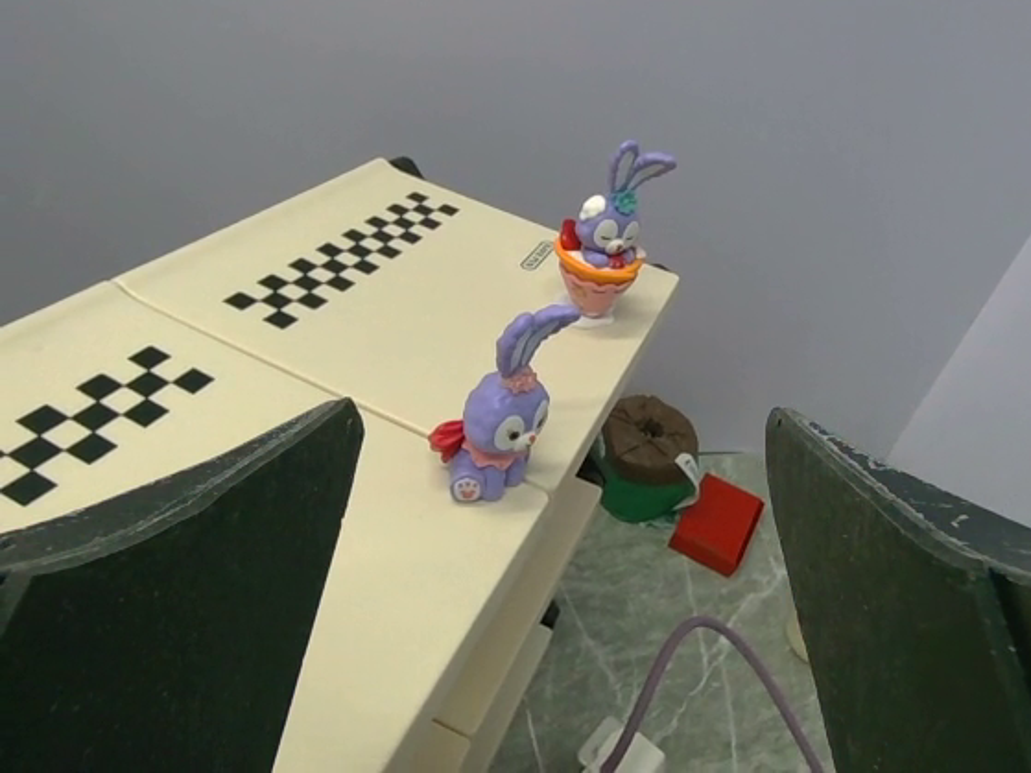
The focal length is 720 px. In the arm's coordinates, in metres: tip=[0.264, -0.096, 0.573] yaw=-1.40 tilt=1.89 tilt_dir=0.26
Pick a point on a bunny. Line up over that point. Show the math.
Bunny: pixel (485, 445)
Going straight down, the gripper lands at: (460, 744)
Offset right in the picture: about -0.011 m (measured parallel to the ground, though from here the point appears right of the landing spot)
Offset up in the picture: about 0.092 m
Picture right, in the arm's axes = (cos(yaw), sin(yaw)) = (cos(-1.40), sin(-1.40)) = (0.170, -0.985)
Picture up, in the arm's axes = (-sin(yaw), cos(yaw)) = (0.985, 0.170)
Move = offset right * picture right + offset up * picture up = -0.011 * (0.170, -0.985) + 0.092 * (0.985, 0.170) = (0.089, 0.026) m
Goal = tip + move = (0.264, -0.096) + (0.089, 0.026) = (0.353, -0.070) m
Length of the move = sqrt(0.089^2 + 0.026^2) = 0.093 m
Lined up before moving (within 0.02 m)? 0.093 >= 0.02, so no
